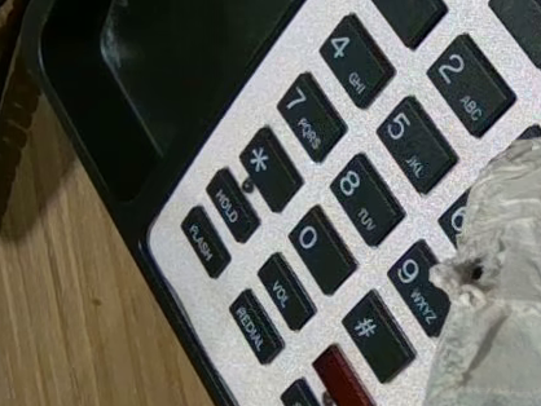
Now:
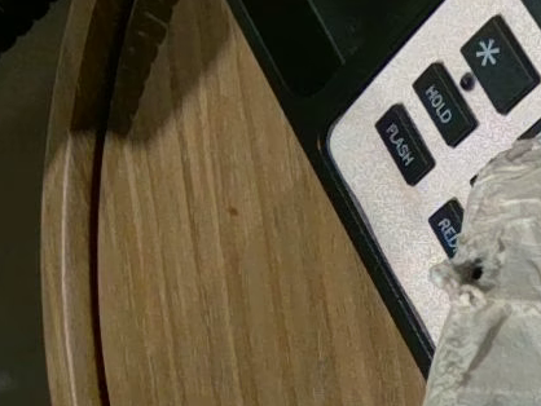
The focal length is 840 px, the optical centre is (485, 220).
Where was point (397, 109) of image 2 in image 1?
[197, 210]
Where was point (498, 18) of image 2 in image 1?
[266, 129]
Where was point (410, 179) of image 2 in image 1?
[212, 273]
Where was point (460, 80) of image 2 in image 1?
[242, 184]
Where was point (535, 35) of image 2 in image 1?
[294, 143]
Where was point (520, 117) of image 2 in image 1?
[290, 214]
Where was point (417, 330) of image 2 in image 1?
out of view
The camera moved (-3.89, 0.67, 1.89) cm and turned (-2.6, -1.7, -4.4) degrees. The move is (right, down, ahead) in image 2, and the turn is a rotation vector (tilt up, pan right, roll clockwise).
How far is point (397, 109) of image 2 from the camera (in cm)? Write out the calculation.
In image 1: (197, 210)
Lens distortion: small
Without the rotation = (197, 210) rotated by (2.6, 1.7, 4.4) degrees = (227, 151)
Disparity in x = 227 − 397 = -170 px
Pixels from centre = 227 − 485 = -258 px
Depth = (focal length × move right − pixels from centre × move ahead) ÷ disparity = (840 × (-3.89) − (-258) × 1.89) ÷ (-170) = (-3267.6 − (-487.62)) ÷ (-170) = -2779.98 ÷ (-170) = 16.4 cm
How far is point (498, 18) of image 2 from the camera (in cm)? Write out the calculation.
In image 1: (266, 129)
Lens distortion: small
Without the rotation = (266, 129) rotated by (2.6, 1.7, 4.4) degrees = (300, 75)
Disparity in x = 300 − 498 = -198 px
Pixels from centre = 300 − 485 = -185 px
Depth = (focal length × move right − pixels from centre × move ahead) ÷ disparity = (840 × (-3.89) − (-185) × 1.89) ÷ (-198) = (-3267.6 − (-349.65)) ÷ (-198) = -2917.95 ÷ (-198) = 14.7 cm
